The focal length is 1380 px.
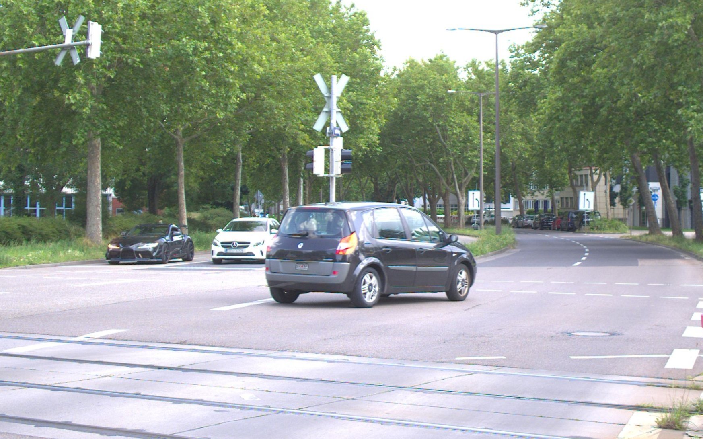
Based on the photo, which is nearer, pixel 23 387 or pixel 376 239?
pixel 23 387

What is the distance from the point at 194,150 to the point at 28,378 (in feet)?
172

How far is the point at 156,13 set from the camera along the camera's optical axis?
50.0 metres

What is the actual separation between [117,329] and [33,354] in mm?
2658

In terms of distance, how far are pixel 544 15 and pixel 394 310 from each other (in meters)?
53.5

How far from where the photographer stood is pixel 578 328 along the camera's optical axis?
1715cm

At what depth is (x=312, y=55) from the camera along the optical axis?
2578 inches

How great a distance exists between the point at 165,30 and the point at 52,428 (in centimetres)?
4143

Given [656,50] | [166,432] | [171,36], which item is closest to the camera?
[166,432]

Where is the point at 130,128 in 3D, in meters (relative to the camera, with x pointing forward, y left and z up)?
(57.64, 9.22, 3.81)

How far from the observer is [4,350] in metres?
14.7

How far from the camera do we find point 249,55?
48847mm

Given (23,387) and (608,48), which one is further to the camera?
(608,48)

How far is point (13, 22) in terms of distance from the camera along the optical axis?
145ft

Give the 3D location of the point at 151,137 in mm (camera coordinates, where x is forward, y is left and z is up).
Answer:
(64966, 9439, 3835)

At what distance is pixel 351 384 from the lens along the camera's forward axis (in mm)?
12105

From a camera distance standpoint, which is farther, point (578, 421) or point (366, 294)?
point (366, 294)

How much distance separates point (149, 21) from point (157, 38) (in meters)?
0.93

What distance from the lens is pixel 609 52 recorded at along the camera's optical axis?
56527mm

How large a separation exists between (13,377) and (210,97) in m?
42.3

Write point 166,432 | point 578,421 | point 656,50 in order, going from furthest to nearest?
point 656,50 > point 578,421 > point 166,432

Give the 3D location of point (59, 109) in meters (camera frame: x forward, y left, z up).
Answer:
(57.32, 12.13, 4.55)

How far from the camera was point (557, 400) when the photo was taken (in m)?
11.2
